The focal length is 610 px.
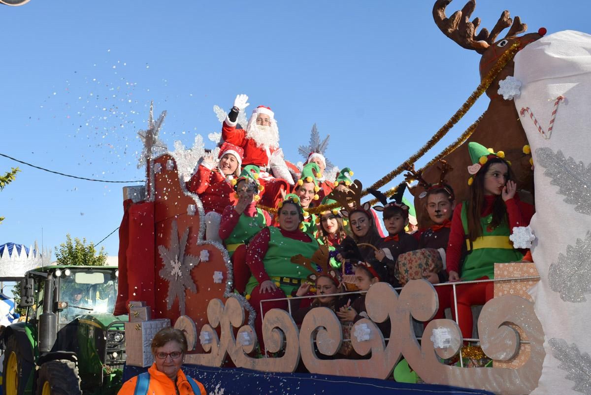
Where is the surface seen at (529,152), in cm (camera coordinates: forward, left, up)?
(324, -125, 24)

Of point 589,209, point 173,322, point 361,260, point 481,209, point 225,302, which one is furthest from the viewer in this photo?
point 173,322

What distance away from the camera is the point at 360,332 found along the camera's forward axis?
337cm

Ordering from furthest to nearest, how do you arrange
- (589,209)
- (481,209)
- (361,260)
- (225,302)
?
1. (225,302)
2. (361,260)
3. (481,209)
4. (589,209)

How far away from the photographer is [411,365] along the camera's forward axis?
3.05m

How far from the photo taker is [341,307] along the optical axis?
3881mm

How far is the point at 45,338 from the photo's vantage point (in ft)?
24.3

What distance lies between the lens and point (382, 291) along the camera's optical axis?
10.7ft

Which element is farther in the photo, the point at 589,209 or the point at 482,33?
the point at 482,33

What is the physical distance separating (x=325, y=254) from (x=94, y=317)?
15.1 ft

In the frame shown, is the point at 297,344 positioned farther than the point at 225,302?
No

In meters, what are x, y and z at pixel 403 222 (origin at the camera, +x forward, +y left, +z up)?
(4.09, -0.72, -0.17)

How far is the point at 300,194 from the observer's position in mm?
6770

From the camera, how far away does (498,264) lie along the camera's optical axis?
2820 millimetres

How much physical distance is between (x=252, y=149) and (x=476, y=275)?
5218 millimetres

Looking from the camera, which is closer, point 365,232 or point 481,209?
point 481,209

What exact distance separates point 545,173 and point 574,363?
824 mm

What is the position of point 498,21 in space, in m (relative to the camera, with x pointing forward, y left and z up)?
(4.29, -1.43, 1.24)

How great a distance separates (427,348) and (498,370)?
405 mm

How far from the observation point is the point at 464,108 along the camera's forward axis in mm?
4023

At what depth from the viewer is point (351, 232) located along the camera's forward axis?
15.0 feet

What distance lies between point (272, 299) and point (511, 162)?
1.83 m

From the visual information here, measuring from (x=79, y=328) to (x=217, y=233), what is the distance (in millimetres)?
3504
